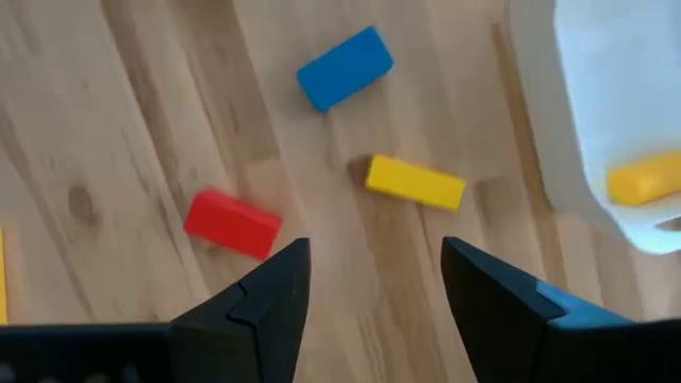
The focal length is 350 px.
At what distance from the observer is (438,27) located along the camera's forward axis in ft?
0.830

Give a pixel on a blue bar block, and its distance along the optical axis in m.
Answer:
(344, 68), 0.225 m

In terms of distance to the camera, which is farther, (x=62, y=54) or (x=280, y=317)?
(x=62, y=54)

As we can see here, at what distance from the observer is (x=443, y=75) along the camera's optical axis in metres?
0.258

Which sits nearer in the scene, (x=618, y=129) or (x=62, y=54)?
(x=62, y=54)

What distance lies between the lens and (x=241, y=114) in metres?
0.251

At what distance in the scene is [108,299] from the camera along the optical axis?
0.261 meters

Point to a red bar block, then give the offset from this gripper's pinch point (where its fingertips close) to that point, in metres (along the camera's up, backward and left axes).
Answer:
(232, 223), offset (-0.003, -0.125, 0.089)

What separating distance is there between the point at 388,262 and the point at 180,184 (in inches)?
6.66

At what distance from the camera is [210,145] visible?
0.252 m

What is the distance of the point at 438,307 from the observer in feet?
0.930

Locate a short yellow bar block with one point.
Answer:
(415,181)

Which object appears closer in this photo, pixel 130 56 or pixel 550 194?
pixel 130 56

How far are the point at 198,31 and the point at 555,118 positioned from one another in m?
0.263

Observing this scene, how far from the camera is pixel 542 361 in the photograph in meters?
0.060

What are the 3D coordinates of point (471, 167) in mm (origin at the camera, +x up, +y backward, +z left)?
(19, -269, -97)

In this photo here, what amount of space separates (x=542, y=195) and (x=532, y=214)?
0.056ft

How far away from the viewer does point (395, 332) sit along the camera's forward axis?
283mm

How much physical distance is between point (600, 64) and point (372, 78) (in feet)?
0.606

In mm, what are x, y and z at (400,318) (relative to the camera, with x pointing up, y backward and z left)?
(-103, -282, -43)
